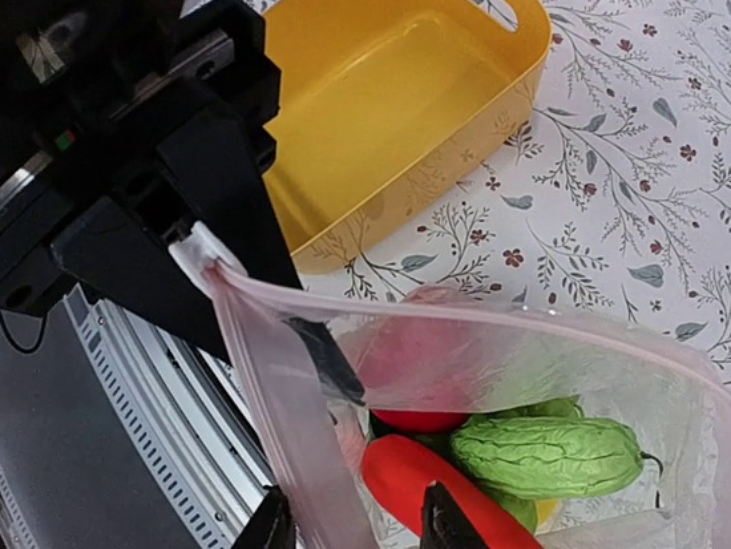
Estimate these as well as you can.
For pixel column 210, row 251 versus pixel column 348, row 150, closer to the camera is pixel column 210, row 251.
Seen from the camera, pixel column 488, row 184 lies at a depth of 38.7 centimeters.
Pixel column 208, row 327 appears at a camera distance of 9.9 centimeters.
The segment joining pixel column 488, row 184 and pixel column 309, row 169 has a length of 17.3 centimeters.
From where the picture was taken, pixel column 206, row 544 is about 40.5 centimeters away.
